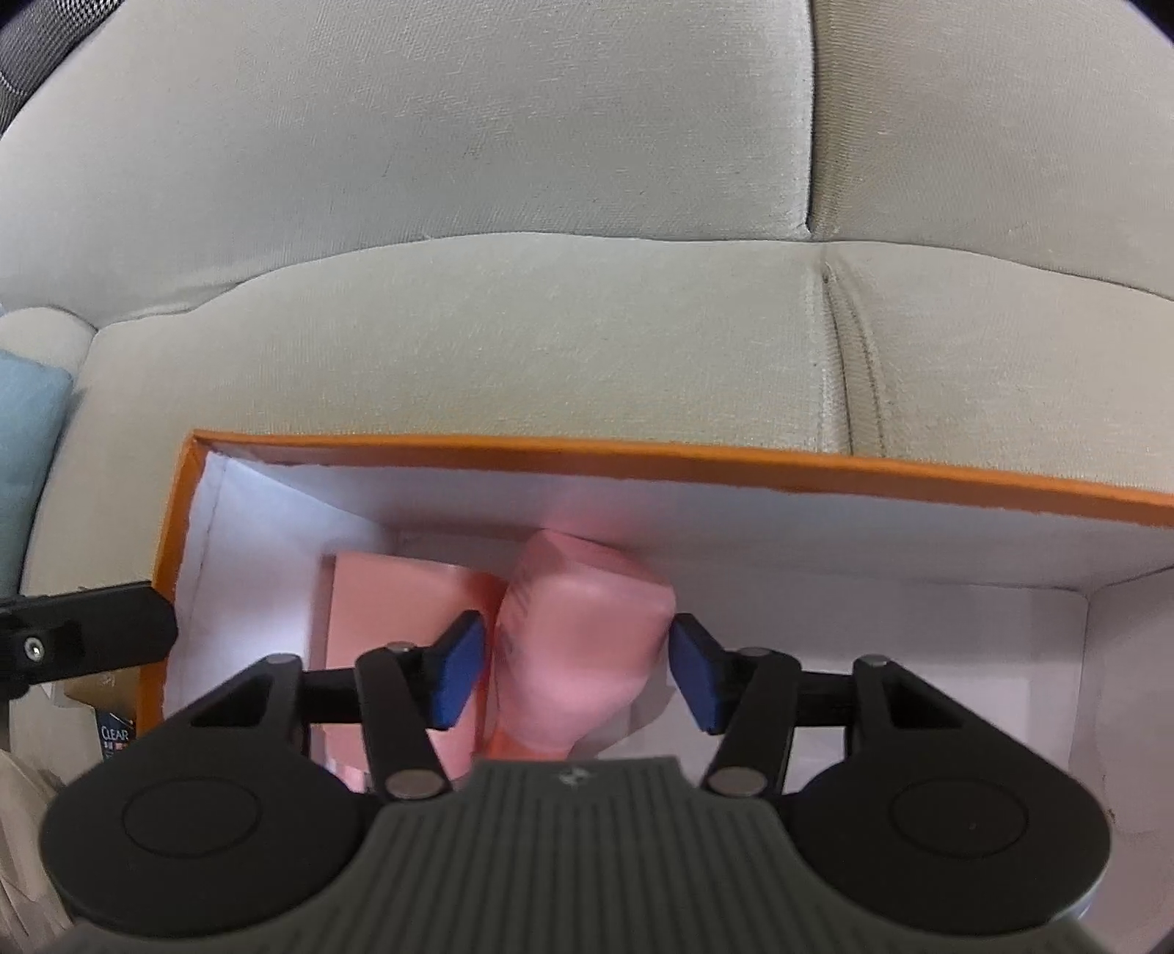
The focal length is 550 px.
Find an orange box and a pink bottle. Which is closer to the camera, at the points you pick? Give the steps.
Orange box: pixel (1029, 594), depth ≈ 14.2 cm
Pink bottle: pixel (585, 617), depth ≈ 11.8 cm
Depths: 11.8 < 14.2
Answer: pink bottle
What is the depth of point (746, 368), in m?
0.209
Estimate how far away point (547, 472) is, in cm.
10.0
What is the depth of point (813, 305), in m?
0.215
